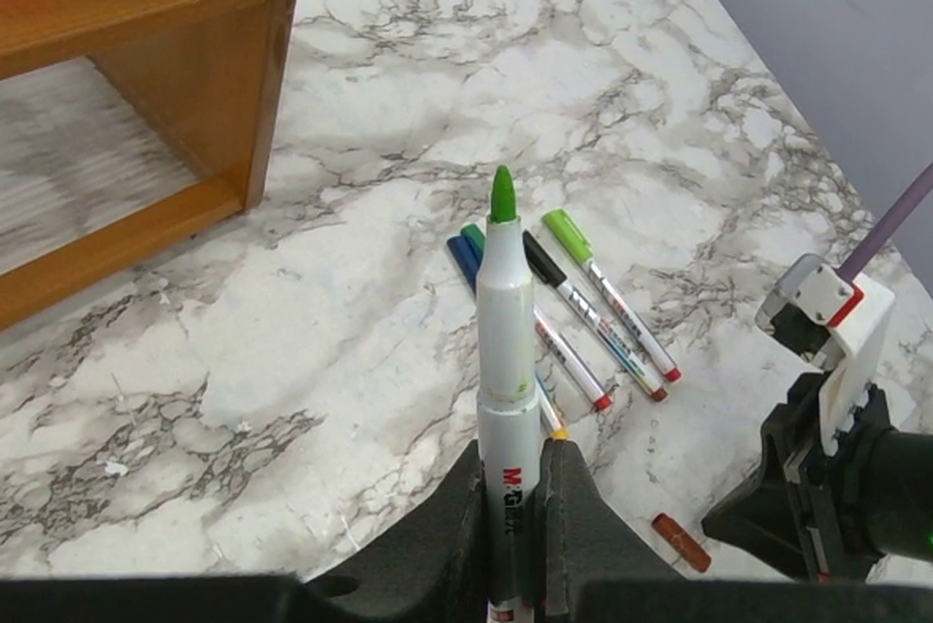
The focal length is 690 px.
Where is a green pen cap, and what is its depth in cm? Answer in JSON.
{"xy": [559, 222], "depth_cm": 46.1}
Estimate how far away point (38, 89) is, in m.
0.345
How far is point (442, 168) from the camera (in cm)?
44.6
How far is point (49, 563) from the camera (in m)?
0.278
